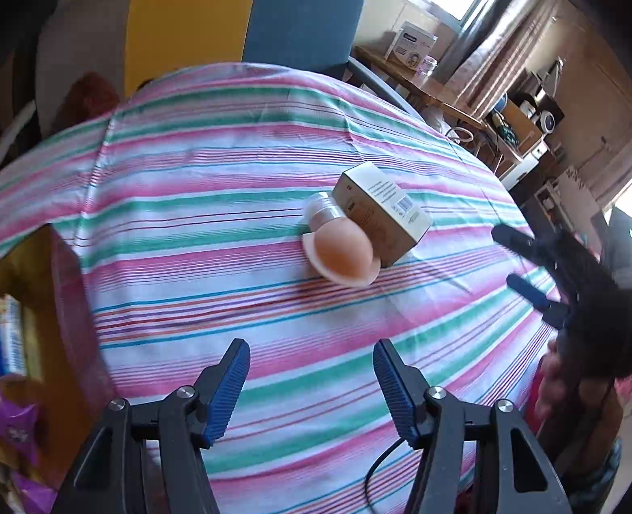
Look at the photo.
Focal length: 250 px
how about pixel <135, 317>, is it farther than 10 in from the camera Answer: nope
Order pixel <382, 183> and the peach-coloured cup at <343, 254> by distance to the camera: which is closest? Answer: The peach-coloured cup at <343, 254> is closer to the camera.
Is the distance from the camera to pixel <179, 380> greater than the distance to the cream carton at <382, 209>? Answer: nope
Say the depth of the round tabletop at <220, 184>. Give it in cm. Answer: It's about 23.6 cm away.
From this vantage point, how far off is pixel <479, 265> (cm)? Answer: I'd say 31.6 cm.
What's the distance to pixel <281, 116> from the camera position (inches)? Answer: Close to 11.8 in.
